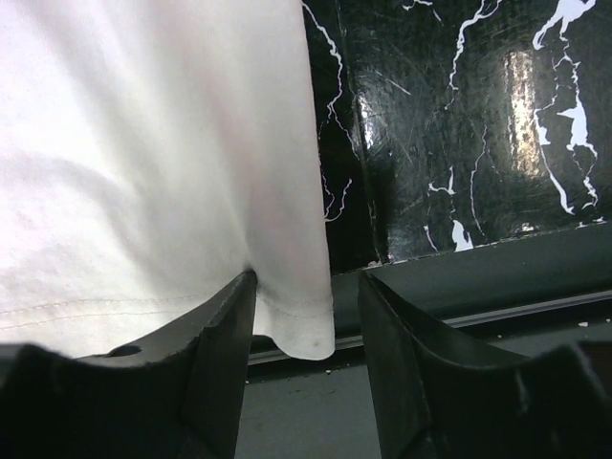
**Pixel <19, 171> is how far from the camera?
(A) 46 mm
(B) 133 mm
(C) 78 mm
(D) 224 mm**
B

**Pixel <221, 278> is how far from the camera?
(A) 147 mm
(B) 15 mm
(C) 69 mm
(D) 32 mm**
A

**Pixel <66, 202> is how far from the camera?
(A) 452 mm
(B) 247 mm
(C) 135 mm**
C

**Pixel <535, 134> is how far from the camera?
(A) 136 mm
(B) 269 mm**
A

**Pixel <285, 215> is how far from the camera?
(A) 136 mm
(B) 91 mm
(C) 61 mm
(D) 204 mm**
A

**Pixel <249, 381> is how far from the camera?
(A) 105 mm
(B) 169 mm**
B

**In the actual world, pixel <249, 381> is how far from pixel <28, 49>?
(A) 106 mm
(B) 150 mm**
B

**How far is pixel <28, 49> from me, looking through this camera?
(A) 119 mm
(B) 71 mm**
A

